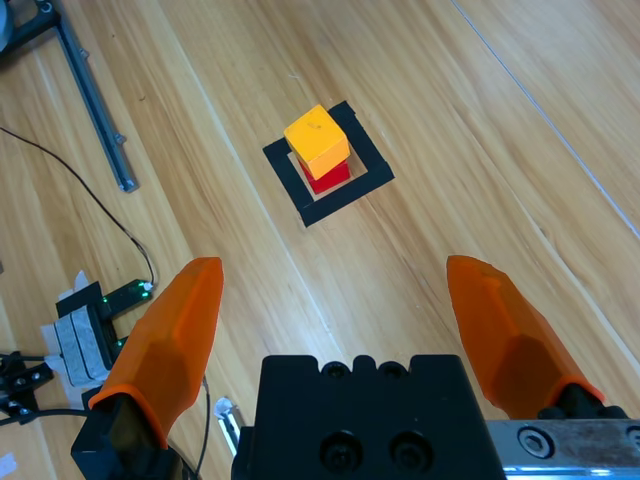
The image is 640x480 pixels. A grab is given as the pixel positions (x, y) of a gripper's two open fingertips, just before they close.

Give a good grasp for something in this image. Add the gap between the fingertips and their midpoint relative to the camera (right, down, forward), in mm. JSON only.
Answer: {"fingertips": [[292, 170], [348, 129]], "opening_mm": 63, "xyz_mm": [0, -89, 356]}

